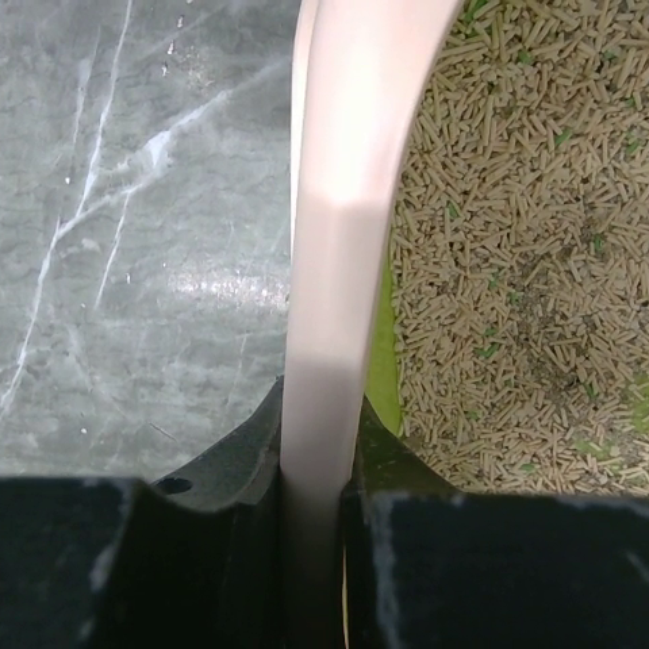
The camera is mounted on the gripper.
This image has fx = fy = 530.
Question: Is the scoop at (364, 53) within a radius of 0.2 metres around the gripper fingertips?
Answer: yes

